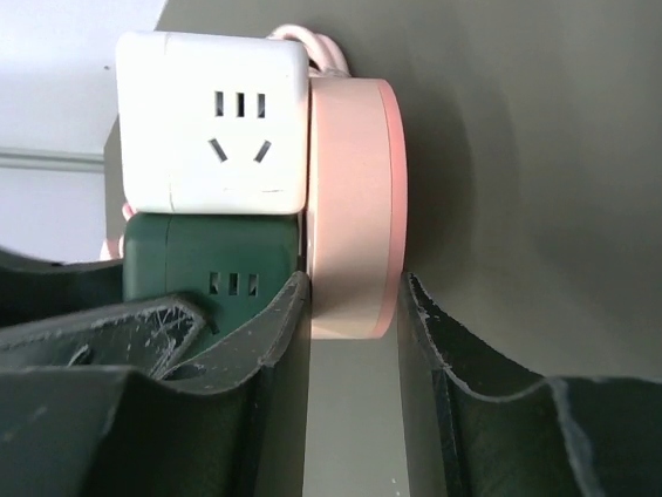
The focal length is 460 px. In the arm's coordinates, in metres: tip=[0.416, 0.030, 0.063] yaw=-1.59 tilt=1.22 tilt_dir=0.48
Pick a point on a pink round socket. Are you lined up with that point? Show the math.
Pink round socket: pixel (355, 218)
Where the gripper would land, going straight down: (358, 281)
Gap right in the picture ~ 0.008 m
Gap up in the picture ~ 0.019 m
Picture right, in the arm's axes = (cos(yaw), sin(yaw)) = (cos(-1.59), sin(-1.59)) = (-0.019, -1.000)
Picture up, in the arm's axes = (-sin(yaw), cos(yaw)) = (1.000, -0.019)
Move = gap right * picture right + gap up * picture up = 0.008 * (-0.019, -1.000) + 0.019 * (1.000, -0.019) = (0.019, -0.008) m
Goal = tip + move = (0.416, 0.030) + (0.019, -0.008) = (0.435, 0.022) m
Distance to move = sqrt(0.019**2 + (-0.008)**2) = 0.021 m
Lined up (within 0.02 m)? 0.021 >= 0.02, so no
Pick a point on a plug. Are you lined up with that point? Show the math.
Plug: pixel (212, 107)
Where the gripper would land, going straight down: (358, 281)
Gap right in the picture ~ -0.019 m
Gap up in the picture ~ 0.054 m
Picture right, in the arm's axes = (cos(yaw), sin(yaw)) = (cos(-1.59), sin(-1.59)) = (-0.019, -1.000)
Picture up, in the arm's axes = (-sin(yaw), cos(yaw)) = (1.000, -0.019)
Move = gap right * picture right + gap up * picture up = -0.019 * (-0.019, -1.000) + 0.054 * (1.000, -0.019) = (0.054, 0.018) m
Goal = tip + move = (0.416, 0.030) + (0.054, 0.018) = (0.470, 0.048) m
Distance to move = sqrt(0.054**2 + 0.018**2) = 0.057 m
Lined up (within 0.02 m)? 0.057 >= 0.02, so no
